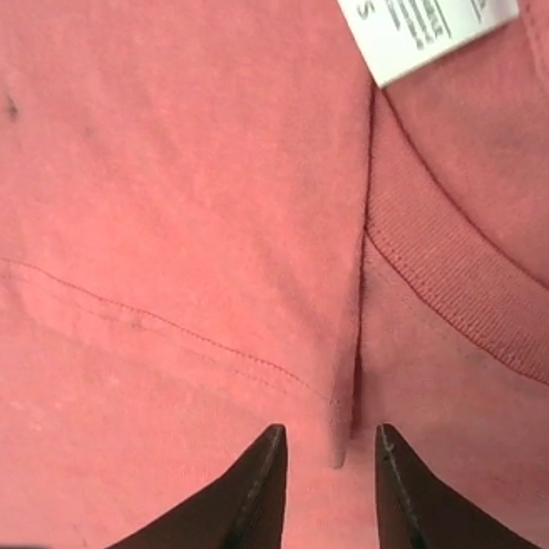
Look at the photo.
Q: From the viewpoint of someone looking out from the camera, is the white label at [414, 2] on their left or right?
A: Right
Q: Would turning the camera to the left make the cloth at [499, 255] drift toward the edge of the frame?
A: Yes
